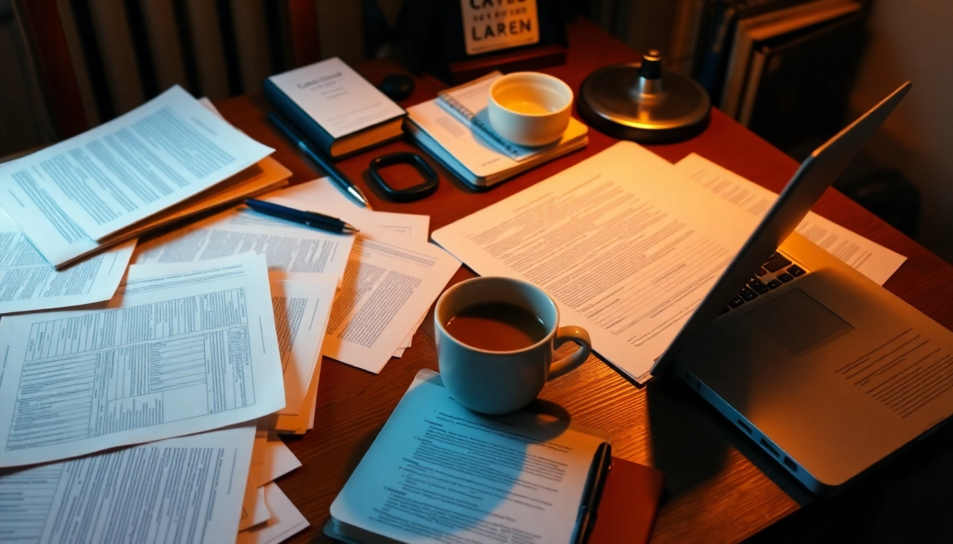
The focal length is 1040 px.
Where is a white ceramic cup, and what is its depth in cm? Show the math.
Location: (502, 367)
Opposite edges: (437, 345), (590, 350)
Size in the image = sqrt((590 - 437)^2 + (350 - 345)^2) = 153 px
True size ≈ 11.1 cm
Distance = focal length * true size / size in the image = 1040 * 11.1 / 153 = 75.5 cm
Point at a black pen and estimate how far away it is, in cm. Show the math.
Location: (301, 216)
Opposite edges: (245, 202), (359, 231)
Size in the image = sqrt((359 - 245)^2 + (231 - 202)^2) = 118 px
True size ≈ 10.6 cm
Distance = focal length * true size / size in the image = 1040 * 10.6 / 118 = 93.4 cm
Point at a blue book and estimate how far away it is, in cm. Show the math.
Location: (335, 107)
Opposite edges: (266, 80), (401, 133)
Size in the image = sqrt((401 - 266)^2 + (133 - 80)^2) = 145 px
True size ≈ 14.7 cm
Distance = focal length * true size / size in the image = 1040 * 14.7 / 145 = 105.4 cm
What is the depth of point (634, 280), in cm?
90.6
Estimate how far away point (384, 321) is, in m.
0.863
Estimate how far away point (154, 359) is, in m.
0.807
